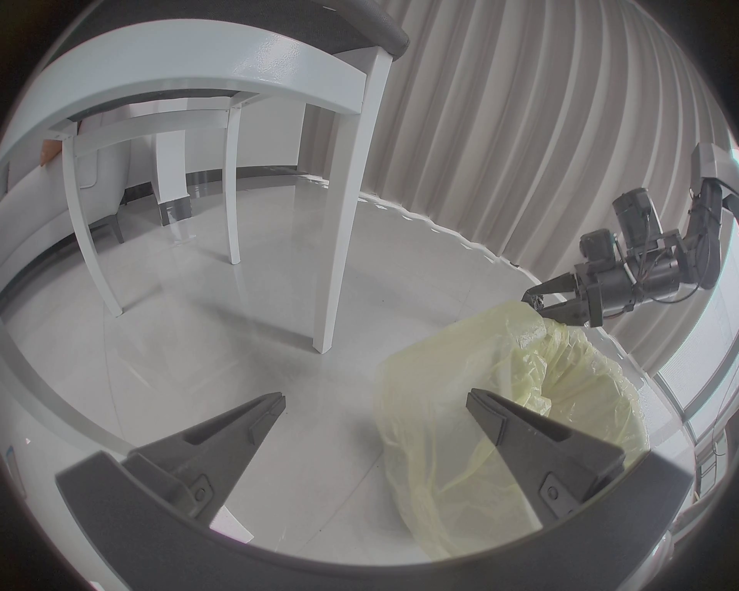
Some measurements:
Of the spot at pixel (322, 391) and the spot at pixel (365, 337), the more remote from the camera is the spot at pixel (365, 337).
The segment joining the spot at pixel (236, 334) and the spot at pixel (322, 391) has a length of 20.1 centimetres.
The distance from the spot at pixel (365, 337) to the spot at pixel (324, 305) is 16.0 centimetres.
